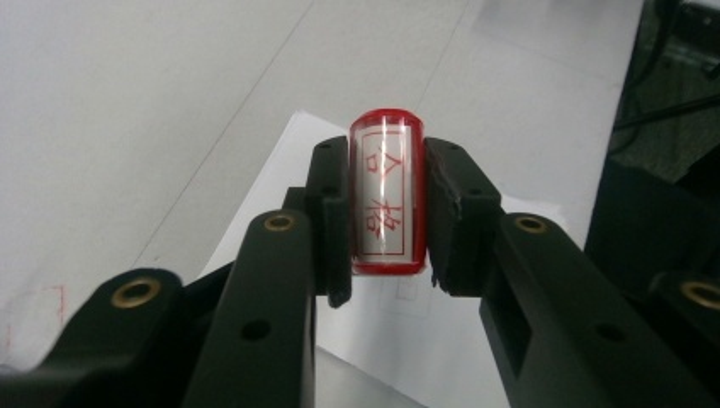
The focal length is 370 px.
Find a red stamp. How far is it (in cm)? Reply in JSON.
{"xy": [386, 194], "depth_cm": 10.2}
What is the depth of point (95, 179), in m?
0.192
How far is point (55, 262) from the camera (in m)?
0.177
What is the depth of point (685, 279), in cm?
6.5
